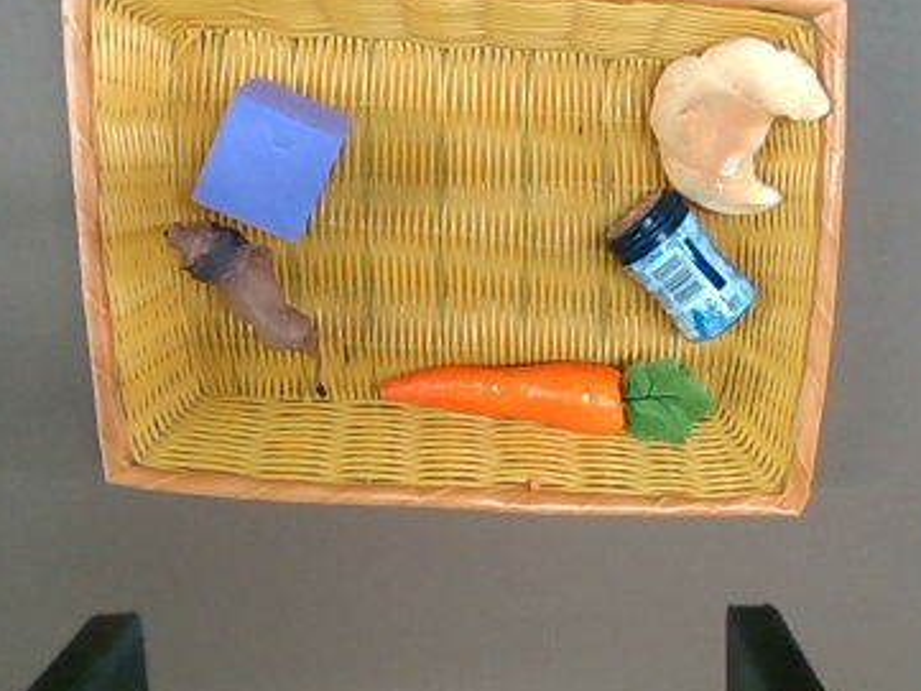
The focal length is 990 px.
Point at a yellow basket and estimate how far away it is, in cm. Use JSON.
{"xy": [491, 93], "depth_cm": 55.6}
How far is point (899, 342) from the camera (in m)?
0.592
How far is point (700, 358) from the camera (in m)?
0.581
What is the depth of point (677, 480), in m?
0.561
